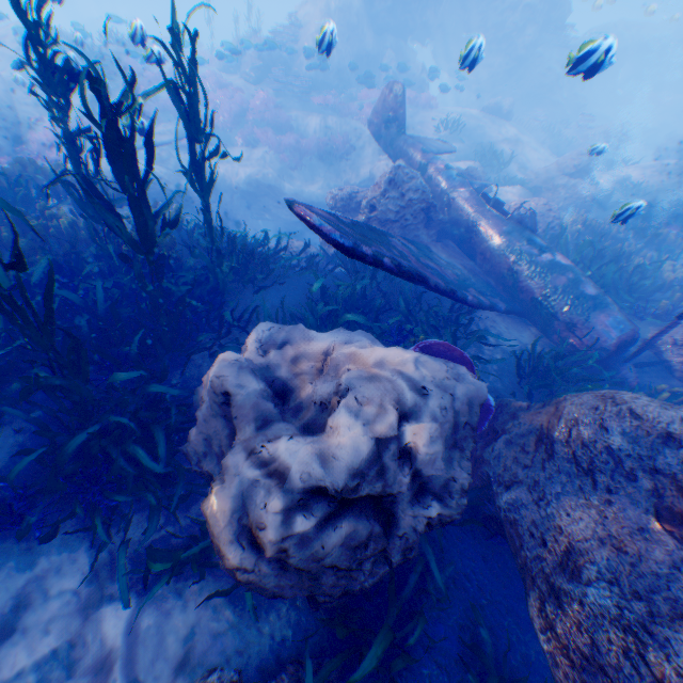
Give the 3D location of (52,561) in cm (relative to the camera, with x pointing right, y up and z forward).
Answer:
(-318, -242, 376)

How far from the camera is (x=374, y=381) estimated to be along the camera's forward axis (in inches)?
129

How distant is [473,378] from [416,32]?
27.4 m

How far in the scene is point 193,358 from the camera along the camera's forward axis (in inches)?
224

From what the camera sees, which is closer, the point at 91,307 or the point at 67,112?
the point at 67,112

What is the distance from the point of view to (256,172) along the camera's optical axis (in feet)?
51.9

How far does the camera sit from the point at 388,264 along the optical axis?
478 centimetres

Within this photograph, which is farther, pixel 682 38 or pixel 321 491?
pixel 682 38

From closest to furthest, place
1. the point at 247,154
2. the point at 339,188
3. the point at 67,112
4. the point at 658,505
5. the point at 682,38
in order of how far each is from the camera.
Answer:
the point at 658,505 < the point at 67,112 < the point at 339,188 < the point at 247,154 < the point at 682,38

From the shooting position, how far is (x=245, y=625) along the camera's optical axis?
11.6 ft

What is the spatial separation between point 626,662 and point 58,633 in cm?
515

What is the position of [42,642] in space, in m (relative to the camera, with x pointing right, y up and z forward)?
(-2.98, -3.01, 3.40)

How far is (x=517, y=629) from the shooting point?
12.9 feet

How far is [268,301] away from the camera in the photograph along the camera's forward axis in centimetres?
702

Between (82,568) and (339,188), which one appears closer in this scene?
(82,568)

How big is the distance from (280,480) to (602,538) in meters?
3.06

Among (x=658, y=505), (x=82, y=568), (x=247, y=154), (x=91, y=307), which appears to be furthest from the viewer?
(x=247, y=154)

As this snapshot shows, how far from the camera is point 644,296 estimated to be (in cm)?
864

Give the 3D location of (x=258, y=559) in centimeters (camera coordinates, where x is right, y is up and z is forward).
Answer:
(-66, -174, 272)

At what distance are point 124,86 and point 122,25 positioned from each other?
5.23 metres

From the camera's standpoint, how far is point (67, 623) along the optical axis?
3561mm

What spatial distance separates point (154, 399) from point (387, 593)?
3.84 metres

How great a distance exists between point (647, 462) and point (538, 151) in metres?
21.6
